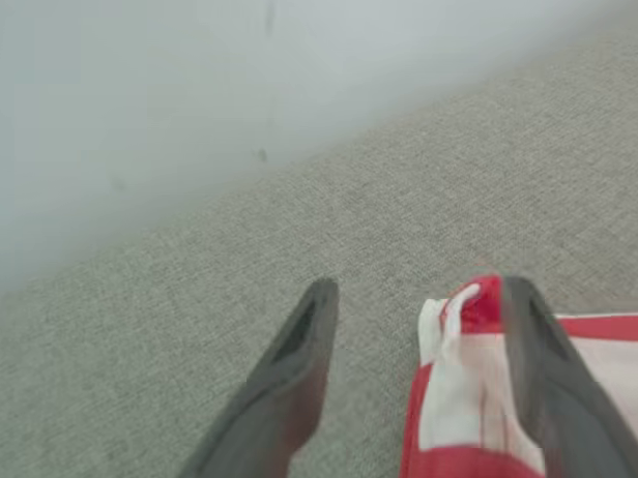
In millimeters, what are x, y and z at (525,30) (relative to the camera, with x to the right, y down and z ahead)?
(193, -196, 457)

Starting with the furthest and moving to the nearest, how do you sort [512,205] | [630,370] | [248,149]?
[248,149] → [512,205] → [630,370]

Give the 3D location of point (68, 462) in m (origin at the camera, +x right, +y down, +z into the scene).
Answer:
(-0.062, 0.057, 0.134)

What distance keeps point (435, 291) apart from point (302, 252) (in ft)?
0.163

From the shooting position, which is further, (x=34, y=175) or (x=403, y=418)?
(x=34, y=175)

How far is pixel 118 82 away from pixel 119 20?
3.5 centimetres

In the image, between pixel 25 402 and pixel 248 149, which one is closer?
pixel 25 402

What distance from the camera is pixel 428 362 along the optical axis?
13.9 centimetres

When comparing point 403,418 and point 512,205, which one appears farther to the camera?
point 512,205

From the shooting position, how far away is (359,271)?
0.553 feet

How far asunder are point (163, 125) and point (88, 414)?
24.2 cm

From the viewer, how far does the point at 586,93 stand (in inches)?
9.36

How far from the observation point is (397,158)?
0.217m

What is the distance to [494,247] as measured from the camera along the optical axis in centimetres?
16.7

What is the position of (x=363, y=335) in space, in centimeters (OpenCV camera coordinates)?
(1.4, 2.9, 14.9)

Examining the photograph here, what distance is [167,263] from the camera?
7.35 inches

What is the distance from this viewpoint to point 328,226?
19.0cm

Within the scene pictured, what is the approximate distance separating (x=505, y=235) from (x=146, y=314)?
0.122m

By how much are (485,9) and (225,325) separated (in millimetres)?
382

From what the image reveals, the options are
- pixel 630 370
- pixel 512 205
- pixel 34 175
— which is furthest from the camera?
pixel 34 175

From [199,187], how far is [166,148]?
3.9 cm

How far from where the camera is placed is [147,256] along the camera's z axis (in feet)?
0.629

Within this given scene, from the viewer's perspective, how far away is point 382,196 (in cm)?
19.9
